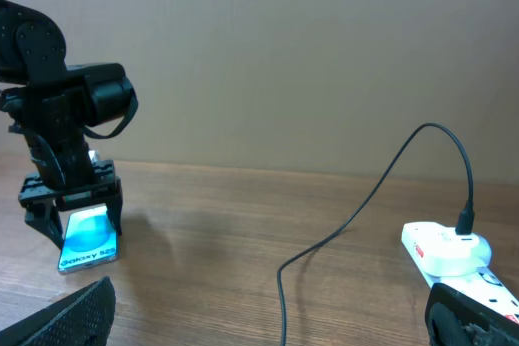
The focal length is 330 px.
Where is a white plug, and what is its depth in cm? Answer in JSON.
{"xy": [448, 254], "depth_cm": 31.6}
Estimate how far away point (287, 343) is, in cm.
29.1
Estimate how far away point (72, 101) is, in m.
0.342
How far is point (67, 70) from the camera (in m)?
0.330
